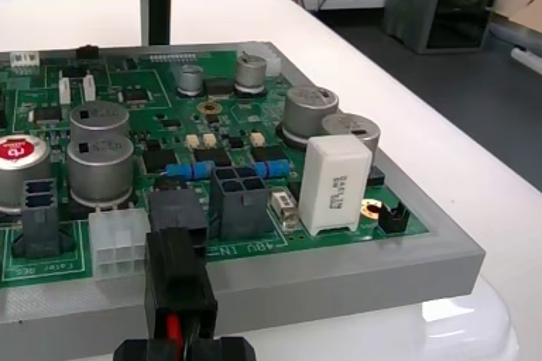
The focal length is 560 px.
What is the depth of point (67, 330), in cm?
12.1
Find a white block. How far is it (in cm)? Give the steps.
Location: (333, 184)
Edges: (328, 228), (341, 136)
Size in the image = √((341 - 328)² + (228 - 136)²) = 93 px
Physical size ≈ 2.4 cm
Distance from the camera = focal length · physical size / size in the image = 560 · 2.4 / 93 = 14.5 cm
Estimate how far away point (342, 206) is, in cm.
14.3
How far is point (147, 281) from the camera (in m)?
0.12
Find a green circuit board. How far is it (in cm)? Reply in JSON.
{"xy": [167, 117], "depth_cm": 20.7}
